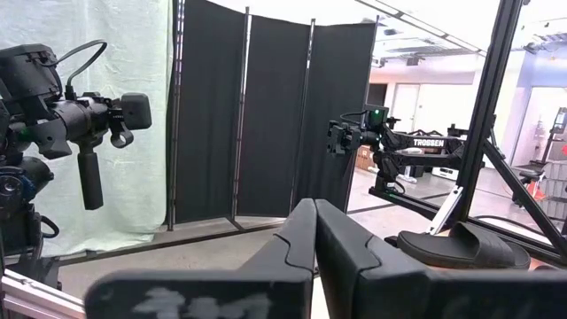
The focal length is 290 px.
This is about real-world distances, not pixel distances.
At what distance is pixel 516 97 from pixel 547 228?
4927 millimetres

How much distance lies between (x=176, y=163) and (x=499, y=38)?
193.9 centimetres

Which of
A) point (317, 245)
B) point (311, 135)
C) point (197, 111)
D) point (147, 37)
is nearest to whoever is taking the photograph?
point (317, 245)

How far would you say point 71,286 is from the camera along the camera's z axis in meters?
1.56

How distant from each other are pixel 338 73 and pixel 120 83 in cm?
153.8

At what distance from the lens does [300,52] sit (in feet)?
7.75

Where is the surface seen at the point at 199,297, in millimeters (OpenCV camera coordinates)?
(-10, 17, 35)

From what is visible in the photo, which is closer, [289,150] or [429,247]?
[429,247]

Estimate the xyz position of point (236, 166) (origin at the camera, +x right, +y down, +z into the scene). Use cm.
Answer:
(-39.2, 4.1, 233.5)

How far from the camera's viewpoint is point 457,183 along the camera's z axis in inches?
28.28

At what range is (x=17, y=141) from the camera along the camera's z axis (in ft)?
1.26

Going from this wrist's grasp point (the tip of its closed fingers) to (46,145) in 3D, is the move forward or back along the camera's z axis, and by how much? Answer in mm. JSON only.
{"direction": "forward", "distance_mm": 277}

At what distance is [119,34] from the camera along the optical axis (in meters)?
1.62

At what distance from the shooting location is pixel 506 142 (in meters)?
4.44

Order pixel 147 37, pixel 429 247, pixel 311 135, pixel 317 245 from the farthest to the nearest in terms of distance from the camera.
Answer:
pixel 311 135, pixel 147 37, pixel 429 247, pixel 317 245

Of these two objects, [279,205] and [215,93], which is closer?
[215,93]

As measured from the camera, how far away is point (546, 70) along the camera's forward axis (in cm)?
409.1

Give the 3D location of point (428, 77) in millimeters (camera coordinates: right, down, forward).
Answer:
(2315, -1350, 4569)

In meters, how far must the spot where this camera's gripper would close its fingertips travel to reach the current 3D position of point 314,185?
2.40

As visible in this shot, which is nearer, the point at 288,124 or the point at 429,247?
the point at 429,247

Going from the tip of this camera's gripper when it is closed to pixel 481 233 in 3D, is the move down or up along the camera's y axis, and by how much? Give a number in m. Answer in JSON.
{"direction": "down", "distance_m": 0.120}

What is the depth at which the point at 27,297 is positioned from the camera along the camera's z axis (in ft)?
1.09

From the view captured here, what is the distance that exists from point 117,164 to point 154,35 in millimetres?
831

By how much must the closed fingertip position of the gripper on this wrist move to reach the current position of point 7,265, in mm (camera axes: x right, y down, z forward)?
(-383, 121, 269)

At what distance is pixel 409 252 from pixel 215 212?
6.569 feet

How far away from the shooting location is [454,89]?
4.37 m

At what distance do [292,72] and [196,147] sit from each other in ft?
3.28
